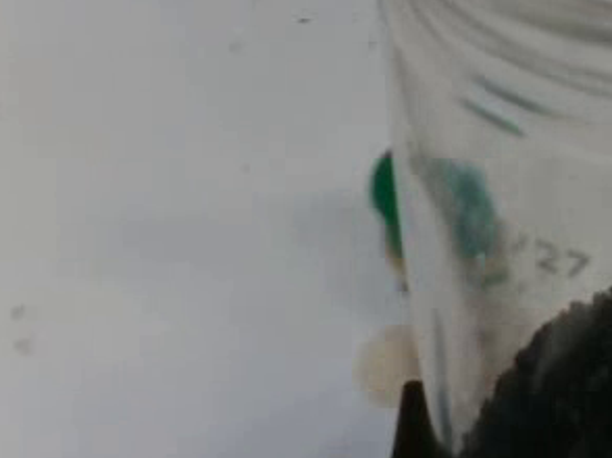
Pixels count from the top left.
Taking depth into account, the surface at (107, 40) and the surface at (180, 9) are 4 cm apart.
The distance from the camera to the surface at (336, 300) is 49 cm.
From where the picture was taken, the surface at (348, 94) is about 56 cm away.
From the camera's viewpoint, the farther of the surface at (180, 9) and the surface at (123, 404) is the surface at (180, 9).
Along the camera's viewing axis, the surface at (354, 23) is 59 cm out.
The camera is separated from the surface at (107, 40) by 63 cm.
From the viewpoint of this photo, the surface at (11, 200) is 57 cm away.
